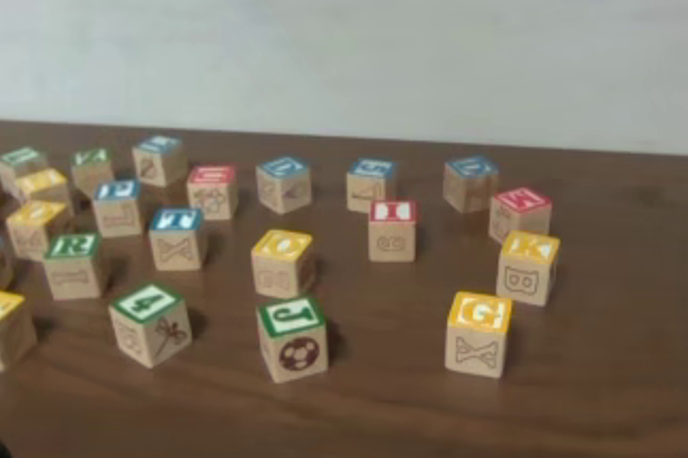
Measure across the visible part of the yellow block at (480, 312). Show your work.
Real size ≈ 2.9 cm
Opposite edges: (452, 307), (509, 317)
Apparent size = √((509 - 452)² + (317 - 307)²) = 58 px
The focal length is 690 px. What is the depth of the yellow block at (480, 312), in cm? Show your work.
Distance from the camera = focal length × real size / apparent size = 690 × 2.9 / 58 = 34.5 cm
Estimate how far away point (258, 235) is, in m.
0.49
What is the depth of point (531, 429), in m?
0.33
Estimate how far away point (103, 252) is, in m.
0.44
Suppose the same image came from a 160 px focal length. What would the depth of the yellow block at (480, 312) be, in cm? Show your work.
Distance from the camera = focal length × real size / apparent size = 160 × 2.9 / 58 = 8.0 cm
